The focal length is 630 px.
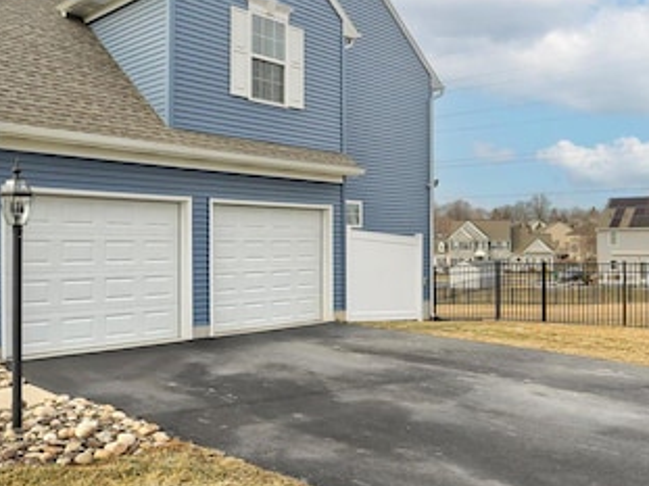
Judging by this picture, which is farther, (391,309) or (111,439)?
(391,309)

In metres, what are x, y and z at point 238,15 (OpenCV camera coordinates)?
(-1.57, -4.23, 11.64)

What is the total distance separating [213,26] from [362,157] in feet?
17.0

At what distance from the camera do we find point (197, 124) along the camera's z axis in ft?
36.4

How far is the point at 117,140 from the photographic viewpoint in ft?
31.0

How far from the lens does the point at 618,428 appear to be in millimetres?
5972

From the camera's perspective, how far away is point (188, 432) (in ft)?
19.4

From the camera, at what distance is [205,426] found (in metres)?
6.09

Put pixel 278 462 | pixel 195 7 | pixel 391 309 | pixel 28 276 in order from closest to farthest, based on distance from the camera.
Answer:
1. pixel 278 462
2. pixel 28 276
3. pixel 195 7
4. pixel 391 309

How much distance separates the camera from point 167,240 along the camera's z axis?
413 inches

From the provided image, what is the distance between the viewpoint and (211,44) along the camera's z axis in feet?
37.2

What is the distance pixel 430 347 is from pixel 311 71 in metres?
6.19

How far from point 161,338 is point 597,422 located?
6.72 meters

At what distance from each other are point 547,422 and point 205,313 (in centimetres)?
630

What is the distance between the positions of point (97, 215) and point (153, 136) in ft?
4.89

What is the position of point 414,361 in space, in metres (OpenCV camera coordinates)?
(1.31, 1.70, 9.15)

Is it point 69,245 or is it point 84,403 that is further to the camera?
point 69,245

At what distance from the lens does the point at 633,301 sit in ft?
87.1

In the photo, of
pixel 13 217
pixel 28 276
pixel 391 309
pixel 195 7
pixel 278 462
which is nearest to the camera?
pixel 278 462

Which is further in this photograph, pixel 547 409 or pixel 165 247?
pixel 165 247

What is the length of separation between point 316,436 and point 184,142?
19.8 ft

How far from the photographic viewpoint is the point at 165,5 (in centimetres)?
1090

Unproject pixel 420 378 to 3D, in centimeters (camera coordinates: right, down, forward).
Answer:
(124, 172, 811)
